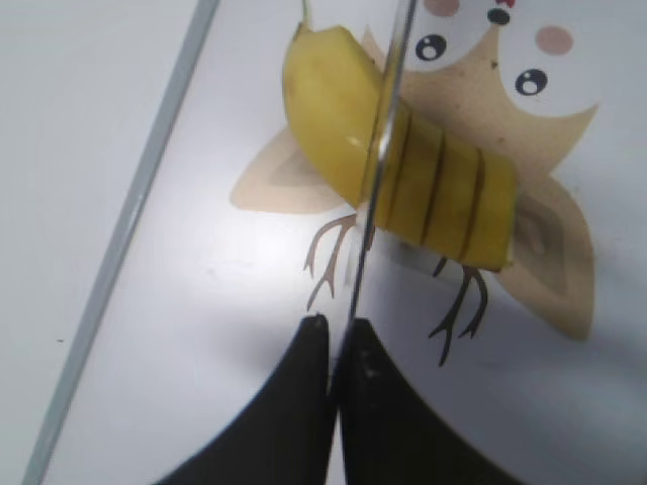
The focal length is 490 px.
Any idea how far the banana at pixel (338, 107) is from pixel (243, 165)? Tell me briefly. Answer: About 4.8 cm, straight-line.
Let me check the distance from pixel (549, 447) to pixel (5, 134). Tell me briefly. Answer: 22.6 cm or so.
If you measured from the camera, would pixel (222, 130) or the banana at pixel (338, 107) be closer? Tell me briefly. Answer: It's the banana at pixel (338, 107).
